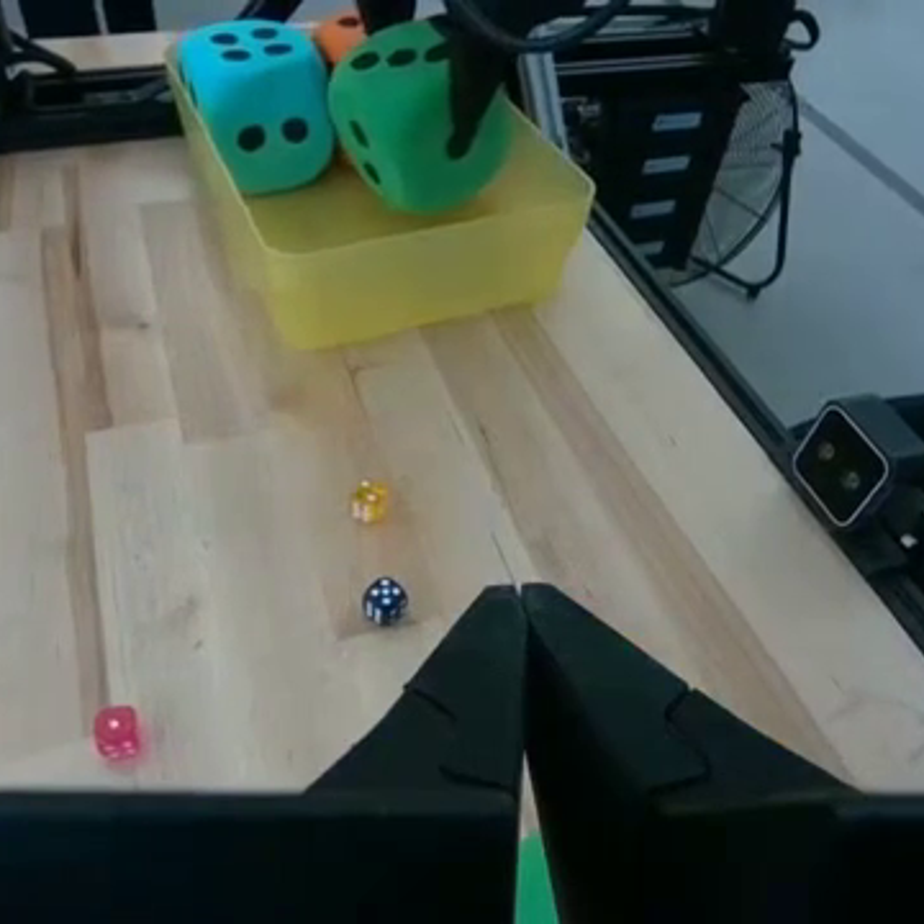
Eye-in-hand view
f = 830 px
How far away along the pointing direction is the translucent yellow bin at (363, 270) from the gripper fingertips? I need it in mm. 332 millimetres.
Calculate the end-effector-frame translation, excluding approach, that aligns the gripper with the translucent yellow bin. I need it in mm. 53 millimetres to the left and 7 millimetres up.
